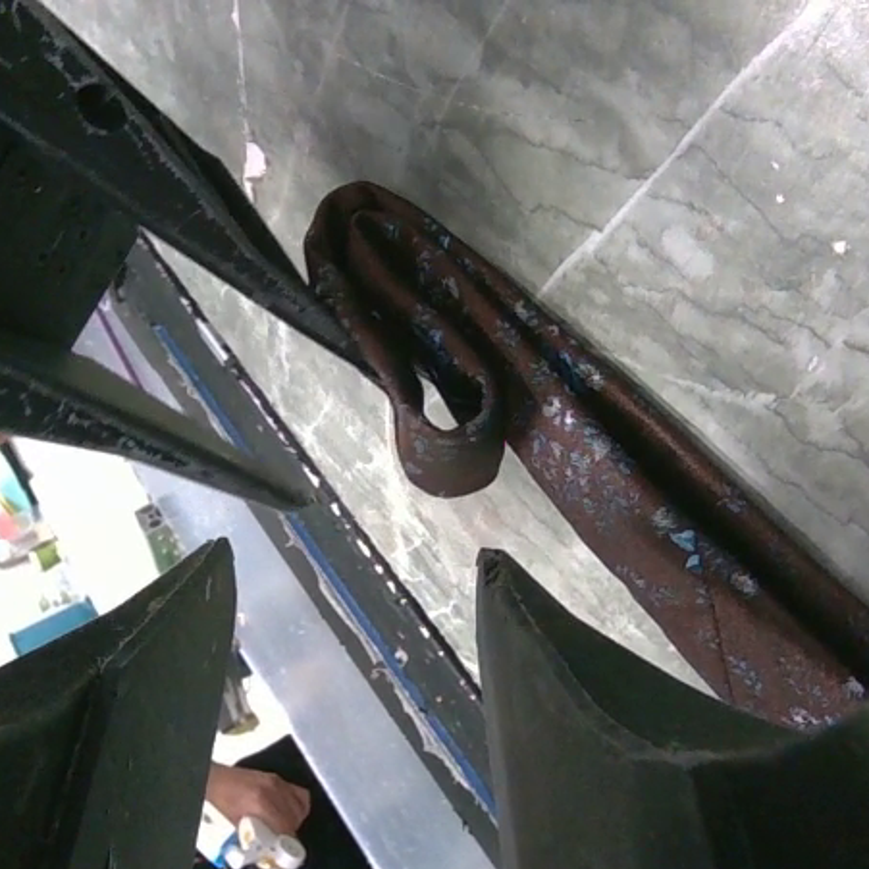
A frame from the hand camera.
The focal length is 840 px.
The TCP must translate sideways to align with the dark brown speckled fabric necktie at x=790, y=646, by 7.2 cm to the right.
